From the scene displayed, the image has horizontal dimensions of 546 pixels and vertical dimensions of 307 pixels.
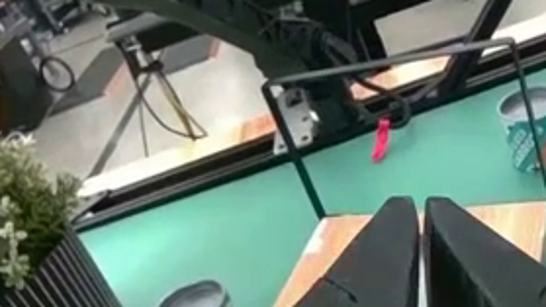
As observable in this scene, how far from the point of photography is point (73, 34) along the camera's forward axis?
216.44 inches

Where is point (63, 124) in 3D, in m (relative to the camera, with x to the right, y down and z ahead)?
(-1.333, -0.198, 4.317)

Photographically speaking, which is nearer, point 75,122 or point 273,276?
point 273,276

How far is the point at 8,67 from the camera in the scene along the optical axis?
14.729 feet

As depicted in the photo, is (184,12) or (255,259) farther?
(255,259)

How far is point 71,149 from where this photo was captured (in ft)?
12.664

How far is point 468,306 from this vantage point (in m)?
0.074

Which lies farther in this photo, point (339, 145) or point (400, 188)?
point (339, 145)

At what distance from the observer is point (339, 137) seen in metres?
0.761

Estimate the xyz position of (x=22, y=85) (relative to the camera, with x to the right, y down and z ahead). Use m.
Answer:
(-1.675, -0.473, 4.538)

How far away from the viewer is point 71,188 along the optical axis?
0.591m

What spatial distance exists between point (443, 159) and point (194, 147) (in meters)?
0.393

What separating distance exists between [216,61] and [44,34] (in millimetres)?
2098

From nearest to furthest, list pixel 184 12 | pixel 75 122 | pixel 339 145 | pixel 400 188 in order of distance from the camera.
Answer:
1. pixel 184 12
2. pixel 400 188
3. pixel 339 145
4. pixel 75 122

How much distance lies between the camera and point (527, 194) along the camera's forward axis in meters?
0.536

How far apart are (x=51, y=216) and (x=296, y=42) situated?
29.3 cm

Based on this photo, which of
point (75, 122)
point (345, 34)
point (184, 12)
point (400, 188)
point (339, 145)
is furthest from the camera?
point (75, 122)

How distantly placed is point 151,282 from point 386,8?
621 mm

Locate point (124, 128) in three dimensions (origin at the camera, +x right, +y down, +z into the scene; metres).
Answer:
(-0.836, -0.152, 3.786)

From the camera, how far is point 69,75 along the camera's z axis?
4901mm

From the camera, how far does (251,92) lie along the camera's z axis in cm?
321.8

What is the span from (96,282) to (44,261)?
0.069 m

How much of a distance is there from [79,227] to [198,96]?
8.665ft
